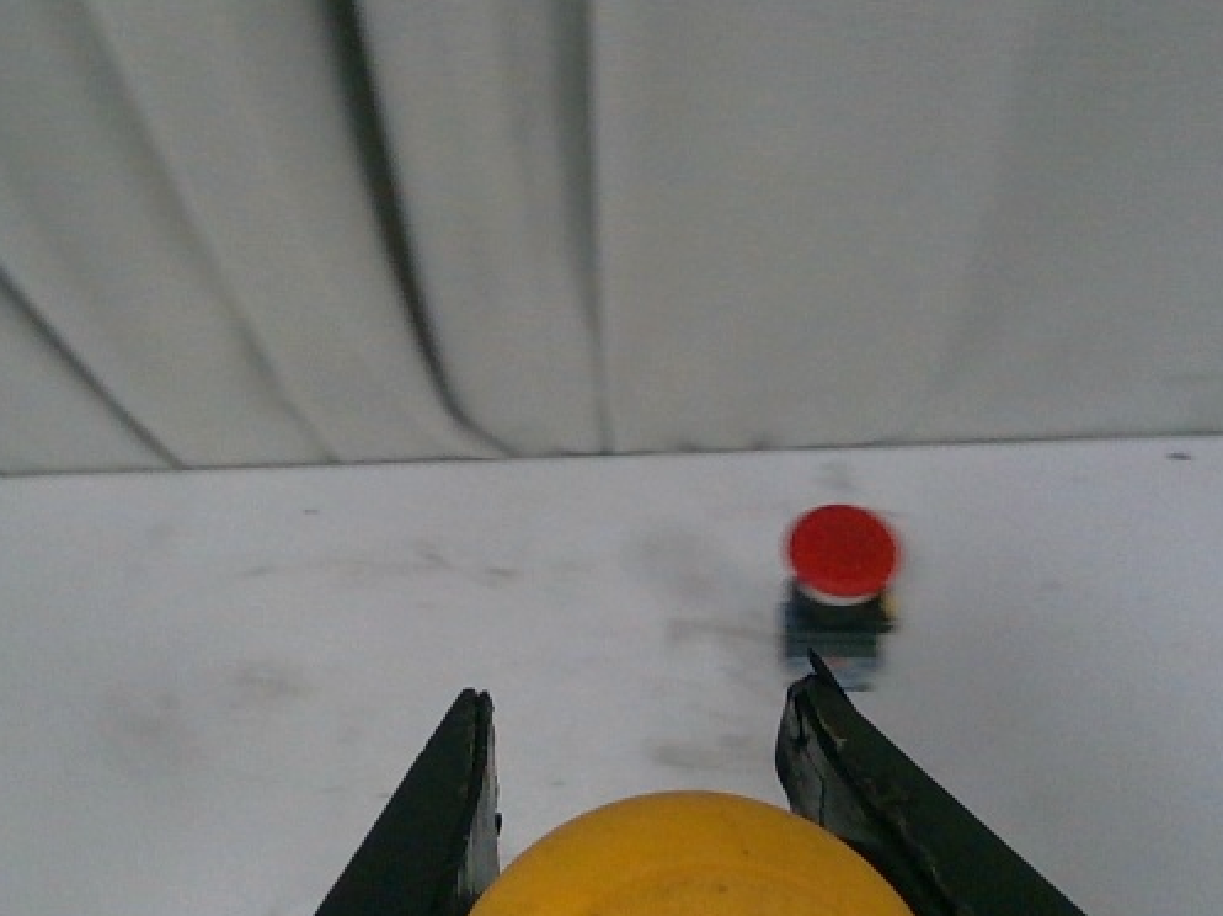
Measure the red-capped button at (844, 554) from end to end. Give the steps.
Physical size ≈ 3.6 cm
Opposite edges: (786, 554), (896, 554)
Size in the image = 896 − 786 = 110 px
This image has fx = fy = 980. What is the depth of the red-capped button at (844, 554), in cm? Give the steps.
Depth = focal length × physical size ÷ size in the image = 980 × 3.6 ÷ 110 = 32.1 cm
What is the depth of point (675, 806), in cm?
7.2
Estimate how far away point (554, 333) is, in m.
0.386
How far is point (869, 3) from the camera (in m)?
0.268
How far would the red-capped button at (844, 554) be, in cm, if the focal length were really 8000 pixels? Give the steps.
Depth = focal length × physical size ÷ size in the image = 8000 × 3.6 ÷ 110 = 261.8 cm
